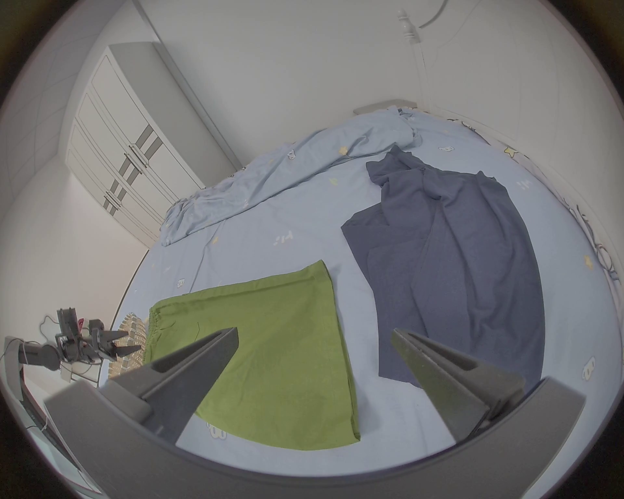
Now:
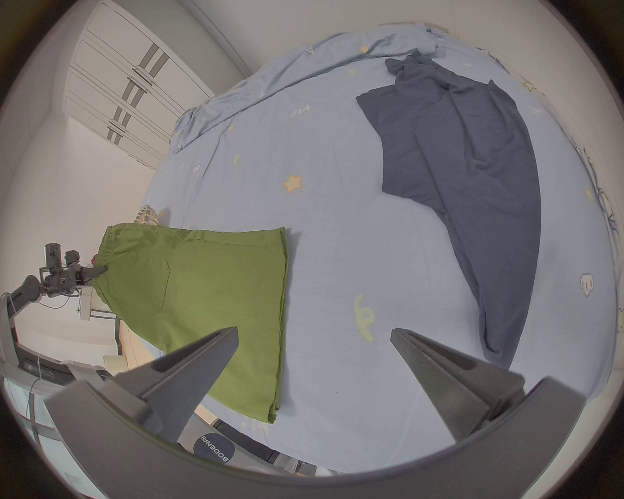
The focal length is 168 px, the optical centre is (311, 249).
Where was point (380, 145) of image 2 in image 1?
[373, 304]
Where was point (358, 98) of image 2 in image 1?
[343, 229]
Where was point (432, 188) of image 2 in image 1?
hidden
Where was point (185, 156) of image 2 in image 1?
[172, 257]
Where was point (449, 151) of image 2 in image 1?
[450, 310]
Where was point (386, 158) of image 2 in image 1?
[381, 325]
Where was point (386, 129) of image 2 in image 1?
[378, 280]
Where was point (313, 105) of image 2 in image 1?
[296, 231]
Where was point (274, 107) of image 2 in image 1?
[257, 224]
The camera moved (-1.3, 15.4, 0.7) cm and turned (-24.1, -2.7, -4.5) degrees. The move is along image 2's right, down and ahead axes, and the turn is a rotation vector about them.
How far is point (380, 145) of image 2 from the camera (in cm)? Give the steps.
Match in image 1: (373, 304)
Lens distortion: too large to triangulate
Depth by eye ≈ 23.3 cm
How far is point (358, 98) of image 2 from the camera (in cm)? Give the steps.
Match in image 1: (343, 229)
Lens distortion: too large to triangulate
Depth by eye ≈ 28.1 cm
